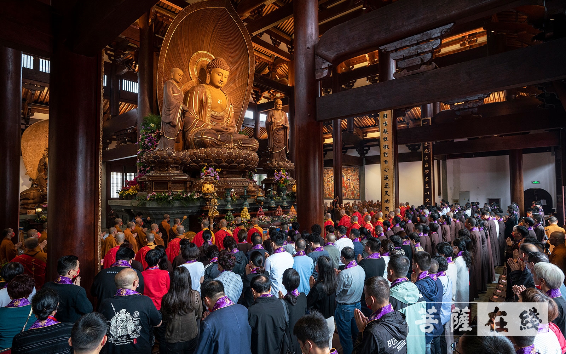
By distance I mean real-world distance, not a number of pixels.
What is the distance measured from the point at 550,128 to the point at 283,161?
829 cm

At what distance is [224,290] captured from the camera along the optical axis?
2.25 metres

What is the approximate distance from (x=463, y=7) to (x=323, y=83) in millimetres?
10885

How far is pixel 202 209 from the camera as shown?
819 cm

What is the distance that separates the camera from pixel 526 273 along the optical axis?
279 centimetres

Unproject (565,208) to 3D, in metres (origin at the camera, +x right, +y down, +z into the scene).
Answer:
(9.94, 1.11, 11.02)

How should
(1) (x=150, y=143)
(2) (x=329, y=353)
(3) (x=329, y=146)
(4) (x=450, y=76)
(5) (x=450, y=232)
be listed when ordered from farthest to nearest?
(3) (x=329, y=146) → (1) (x=150, y=143) → (5) (x=450, y=232) → (4) (x=450, y=76) → (2) (x=329, y=353)

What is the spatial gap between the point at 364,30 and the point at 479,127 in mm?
6806

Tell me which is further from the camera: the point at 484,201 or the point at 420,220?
the point at 484,201

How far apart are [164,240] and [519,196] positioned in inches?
611

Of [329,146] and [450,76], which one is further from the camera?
[329,146]

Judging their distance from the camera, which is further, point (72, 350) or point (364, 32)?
point (364, 32)

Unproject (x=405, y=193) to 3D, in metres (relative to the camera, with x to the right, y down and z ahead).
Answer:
(7.80, 1.04, 19.88)

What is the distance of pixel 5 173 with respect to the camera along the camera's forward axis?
6.07 m

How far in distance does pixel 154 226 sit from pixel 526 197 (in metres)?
18.1

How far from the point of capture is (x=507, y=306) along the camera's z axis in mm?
1950

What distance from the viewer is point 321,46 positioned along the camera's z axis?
5863 mm

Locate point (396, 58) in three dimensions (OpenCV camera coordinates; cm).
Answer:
(177, -185, 489)

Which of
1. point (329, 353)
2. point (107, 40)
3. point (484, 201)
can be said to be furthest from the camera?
point (484, 201)

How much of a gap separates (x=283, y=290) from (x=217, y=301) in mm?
1336

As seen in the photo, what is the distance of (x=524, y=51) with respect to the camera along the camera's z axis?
156 inches

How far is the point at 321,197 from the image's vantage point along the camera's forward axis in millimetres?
6312

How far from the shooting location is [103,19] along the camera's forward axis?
9.56 ft
